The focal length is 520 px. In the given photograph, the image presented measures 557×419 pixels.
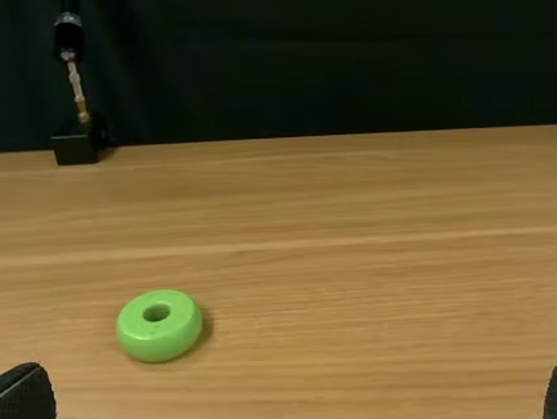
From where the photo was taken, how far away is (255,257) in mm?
411

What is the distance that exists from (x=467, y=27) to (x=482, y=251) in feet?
1.262

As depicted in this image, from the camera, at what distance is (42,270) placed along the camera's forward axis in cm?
41.2

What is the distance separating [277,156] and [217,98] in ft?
0.630

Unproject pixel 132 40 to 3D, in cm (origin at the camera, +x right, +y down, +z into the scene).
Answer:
(-19.5, -22.6, 68.8)

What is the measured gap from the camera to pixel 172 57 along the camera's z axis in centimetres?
69.7

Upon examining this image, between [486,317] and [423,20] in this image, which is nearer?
[486,317]

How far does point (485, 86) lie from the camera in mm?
692

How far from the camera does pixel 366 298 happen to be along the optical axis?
14.18 inches

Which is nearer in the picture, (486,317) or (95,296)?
(486,317)

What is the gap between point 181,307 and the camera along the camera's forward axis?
0.332m

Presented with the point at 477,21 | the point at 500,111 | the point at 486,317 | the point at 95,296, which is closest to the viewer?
the point at 486,317

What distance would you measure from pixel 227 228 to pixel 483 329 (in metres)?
0.226

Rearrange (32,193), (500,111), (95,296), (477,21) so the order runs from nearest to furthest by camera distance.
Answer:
(95,296), (32,193), (477,21), (500,111)

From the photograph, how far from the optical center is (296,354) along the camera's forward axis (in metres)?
0.318

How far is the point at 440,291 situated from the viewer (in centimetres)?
36.1

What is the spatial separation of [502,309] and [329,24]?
45.6 cm

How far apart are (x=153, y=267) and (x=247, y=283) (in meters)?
0.079

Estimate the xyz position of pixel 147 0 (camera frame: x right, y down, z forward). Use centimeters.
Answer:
(-17.0, -27.0, 66.3)

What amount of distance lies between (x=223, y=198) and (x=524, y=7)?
1.531ft

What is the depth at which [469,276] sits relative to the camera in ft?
1.222

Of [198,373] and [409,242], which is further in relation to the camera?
[409,242]

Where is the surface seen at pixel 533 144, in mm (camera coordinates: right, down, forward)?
(290, -73, 569)
